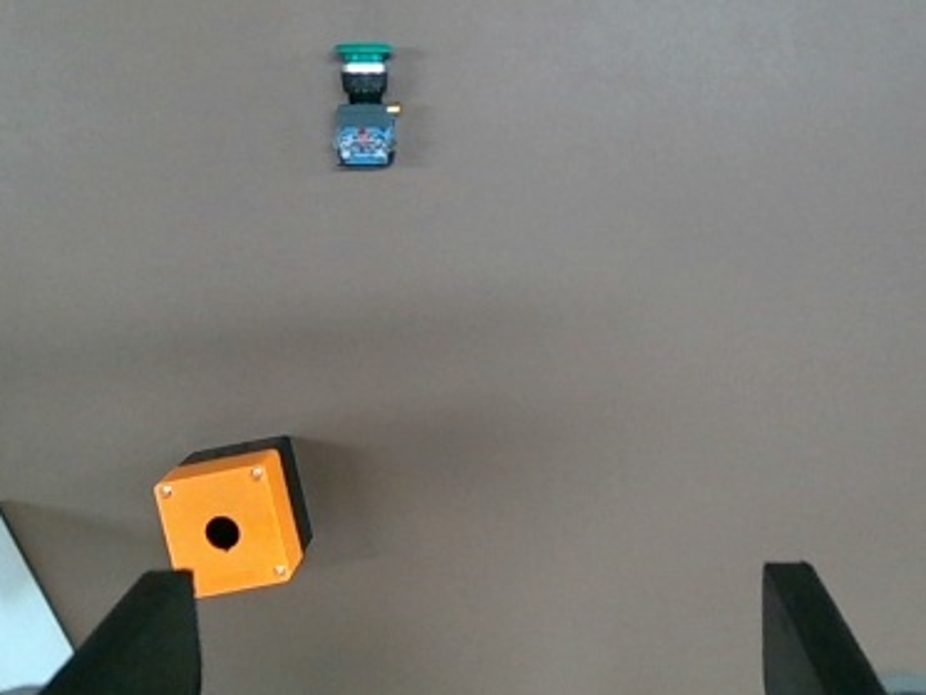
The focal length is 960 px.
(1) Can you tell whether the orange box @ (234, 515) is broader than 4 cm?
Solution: yes
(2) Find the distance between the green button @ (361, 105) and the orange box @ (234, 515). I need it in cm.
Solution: 27.0 cm
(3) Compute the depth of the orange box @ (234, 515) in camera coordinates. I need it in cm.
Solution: 60.0 cm
